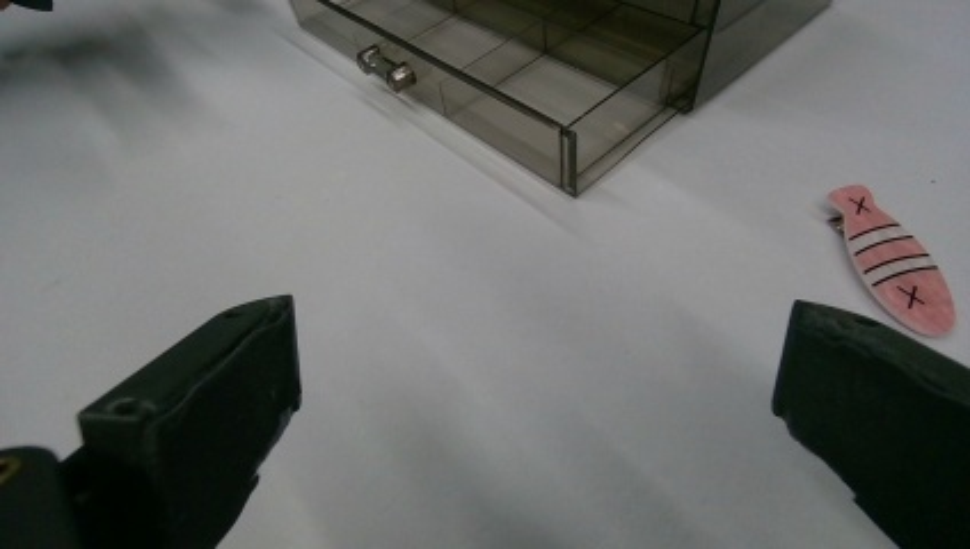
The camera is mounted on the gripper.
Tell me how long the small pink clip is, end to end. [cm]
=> 5.6 cm
